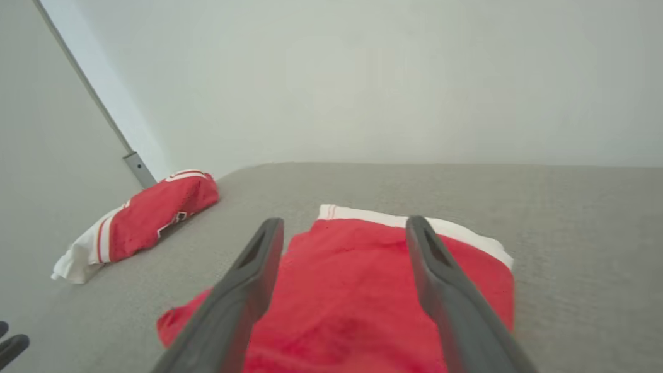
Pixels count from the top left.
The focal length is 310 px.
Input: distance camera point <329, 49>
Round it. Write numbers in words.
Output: twenty-three inches
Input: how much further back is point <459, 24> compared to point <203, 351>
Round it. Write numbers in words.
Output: fifteen inches
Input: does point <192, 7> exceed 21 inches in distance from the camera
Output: yes
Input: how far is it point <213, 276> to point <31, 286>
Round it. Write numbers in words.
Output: thirty-five inches
